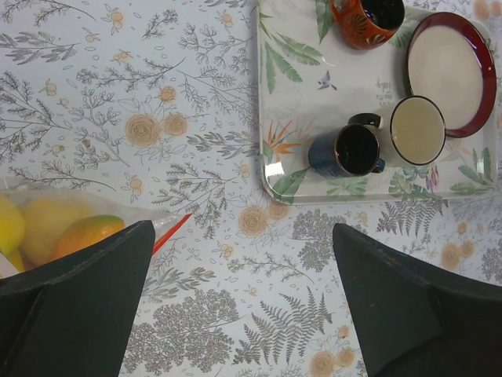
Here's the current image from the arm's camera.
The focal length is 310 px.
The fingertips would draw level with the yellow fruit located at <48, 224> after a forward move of 7.1 centimetres.
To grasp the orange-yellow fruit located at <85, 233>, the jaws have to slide left.
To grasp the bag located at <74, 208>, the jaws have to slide left.
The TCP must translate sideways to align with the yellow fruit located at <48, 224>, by 17.7 centimetres to the left.
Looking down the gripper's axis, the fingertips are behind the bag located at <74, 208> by 9.7 centimetres.
